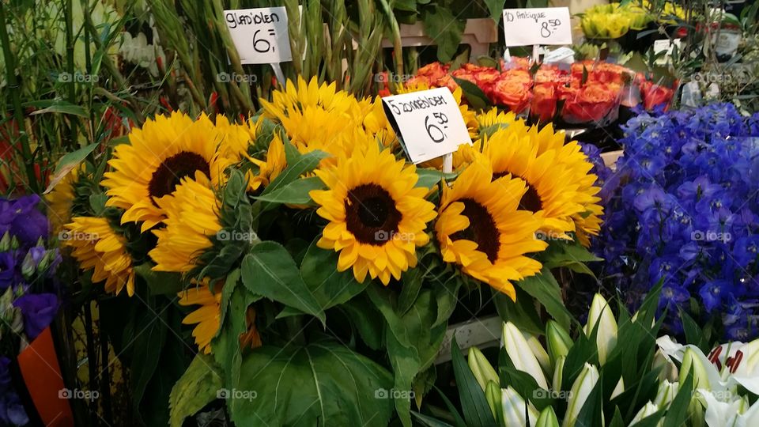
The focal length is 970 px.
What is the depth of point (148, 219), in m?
1.056
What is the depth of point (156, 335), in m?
1.129
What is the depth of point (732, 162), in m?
1.178
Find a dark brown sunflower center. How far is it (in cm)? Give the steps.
Location: (480, 228)
Edges: (465, 198), (495, 260)
Span in the image = √((495 − 465)² + (260 − 198)²) = 69 px
Physical span ≈ 7.5 cm
Distance from the camera = focal length × physical span / span in the image = 970 × 7.5 / 69 = 105.4 cm
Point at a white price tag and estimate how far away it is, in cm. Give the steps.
Location: (427, 122)
Edges: (382, 99), (470, 143)
Span in the image = √((470 − 382)² + (143 − 99)²) = 98 px
Physical span ≈ 11.3 cm
Distance from the camera = focal length × physical span / span in the image = 970 × 11.3 / 98 = 111.8 cm
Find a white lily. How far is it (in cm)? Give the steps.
Location: (604, 326)
Edges: (597, 293), (606, 362)
Span in the image = √((606 − 597)² + (362 − 293)²) = 70 px
Physical span ≈ 7.4 cm
Distance from the camera = focal length × physical span / span in the image = 970 × 7.4 / 70 = 102.5 cm
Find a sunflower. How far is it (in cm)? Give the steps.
Location: (373, 213)
Edges: (357, 152), (389, 281)
Span in the image = √((389 − 357)² + (281 − 152)²) = 133 px
Physical span ≈ 13.7 cm
Distance from the camera = focal length × physical span / span in the image = 970 × 13.7 / 133 = 99.9 cm
